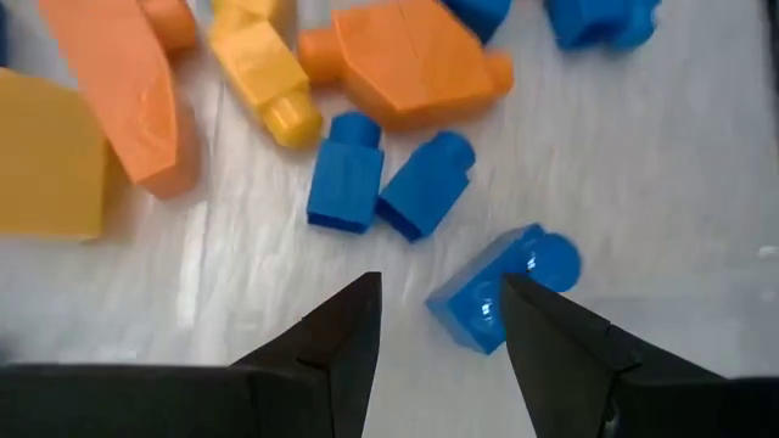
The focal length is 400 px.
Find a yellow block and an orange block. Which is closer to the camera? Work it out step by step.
Yellow block: at (55, 157), depth ≈ 15.9 cm
Orange block: at (407, 60), depth ≈ 20.5 cm
Depths: 15.9 < 20.5
Closer: yellow block
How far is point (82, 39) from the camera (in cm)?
17.2
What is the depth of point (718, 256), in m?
0.266
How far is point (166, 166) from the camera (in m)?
0.171
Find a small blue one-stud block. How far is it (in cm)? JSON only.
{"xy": [528, 251], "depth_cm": 18.0}
